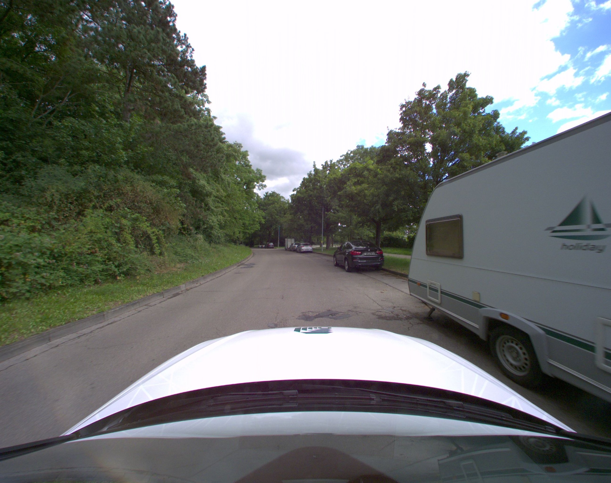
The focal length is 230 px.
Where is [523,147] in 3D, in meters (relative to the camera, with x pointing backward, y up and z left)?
(-2.30, 0.92, -2.15)

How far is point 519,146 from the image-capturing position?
232 cm

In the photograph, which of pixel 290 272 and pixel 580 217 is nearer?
pixel 580 217

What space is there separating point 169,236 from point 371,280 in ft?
28.5

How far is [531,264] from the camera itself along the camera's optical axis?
7.35ft

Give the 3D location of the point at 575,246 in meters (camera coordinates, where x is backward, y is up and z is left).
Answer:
(-1.87, -0.05, -2.18)

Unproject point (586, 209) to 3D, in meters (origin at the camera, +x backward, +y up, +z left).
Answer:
(-1.80, 0.24, -2.18)

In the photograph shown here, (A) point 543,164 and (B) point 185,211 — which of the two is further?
(B) point 185,211

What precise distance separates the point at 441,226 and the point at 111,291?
7591 millimetres

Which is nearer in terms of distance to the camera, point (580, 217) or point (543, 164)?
point (580, 217)

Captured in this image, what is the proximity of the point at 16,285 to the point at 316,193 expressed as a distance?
2719 cm

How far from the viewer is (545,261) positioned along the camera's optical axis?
212 centimetres

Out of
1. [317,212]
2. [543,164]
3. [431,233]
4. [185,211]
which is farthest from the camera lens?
[317,212]

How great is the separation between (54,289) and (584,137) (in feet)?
28.6

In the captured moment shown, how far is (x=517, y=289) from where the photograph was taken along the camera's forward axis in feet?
7.81

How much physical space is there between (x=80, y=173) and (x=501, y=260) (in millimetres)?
11126

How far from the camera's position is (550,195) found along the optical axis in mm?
2058

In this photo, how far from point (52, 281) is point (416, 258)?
7.94 metres

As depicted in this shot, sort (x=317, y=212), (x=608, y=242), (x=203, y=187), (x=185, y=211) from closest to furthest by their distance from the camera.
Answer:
(x=608, y=242) → (x=185, y=211) → (x=203, y=187) → (x=317, y=212)

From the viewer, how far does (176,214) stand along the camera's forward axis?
9.56m

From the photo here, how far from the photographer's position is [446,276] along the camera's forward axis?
3589mm

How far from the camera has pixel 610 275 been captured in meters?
1.67

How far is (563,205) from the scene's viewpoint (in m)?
1.95
